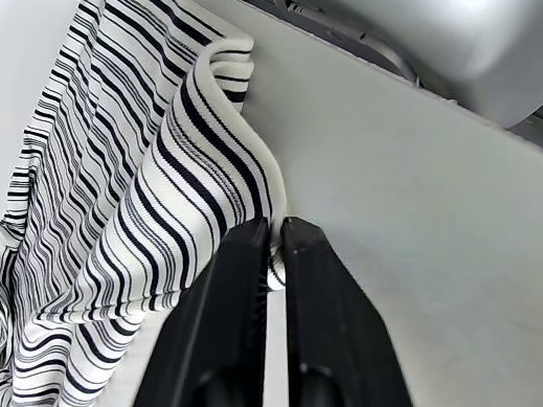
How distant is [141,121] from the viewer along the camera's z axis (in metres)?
0.18

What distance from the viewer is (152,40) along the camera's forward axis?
16.5cm

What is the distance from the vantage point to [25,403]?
8.75 inches

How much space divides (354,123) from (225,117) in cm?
4.3

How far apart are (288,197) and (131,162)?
0.333 ft

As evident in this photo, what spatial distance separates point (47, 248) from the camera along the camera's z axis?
25.1 cm

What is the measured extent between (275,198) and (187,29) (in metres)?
0.10

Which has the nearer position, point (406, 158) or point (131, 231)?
point (406, 158)

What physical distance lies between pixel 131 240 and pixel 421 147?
116 millimetres

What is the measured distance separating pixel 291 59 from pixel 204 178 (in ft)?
0.18

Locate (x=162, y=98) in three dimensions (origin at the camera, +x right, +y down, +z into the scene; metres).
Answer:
(-0.052, -0.050, 0.157)

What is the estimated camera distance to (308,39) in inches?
4.61

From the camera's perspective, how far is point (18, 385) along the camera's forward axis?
8.77 inches

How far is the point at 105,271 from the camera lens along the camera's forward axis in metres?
0.15

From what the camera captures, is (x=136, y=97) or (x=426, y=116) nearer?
(x=426, y=116)

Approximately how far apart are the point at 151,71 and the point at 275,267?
0.13 metres

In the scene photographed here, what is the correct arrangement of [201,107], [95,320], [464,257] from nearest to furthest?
[464,257] → [201,107] → [95,320]

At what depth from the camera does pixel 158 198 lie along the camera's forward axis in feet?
0.40

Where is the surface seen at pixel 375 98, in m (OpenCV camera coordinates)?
(0.032, -0.033, 0.098)

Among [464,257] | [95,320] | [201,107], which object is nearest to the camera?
[464,257]

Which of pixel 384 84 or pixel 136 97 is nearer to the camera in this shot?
pixel 384 84

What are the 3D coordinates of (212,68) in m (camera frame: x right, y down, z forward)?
(-0.021, -0.049, 0.117)

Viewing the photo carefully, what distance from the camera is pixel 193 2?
148 millimetres
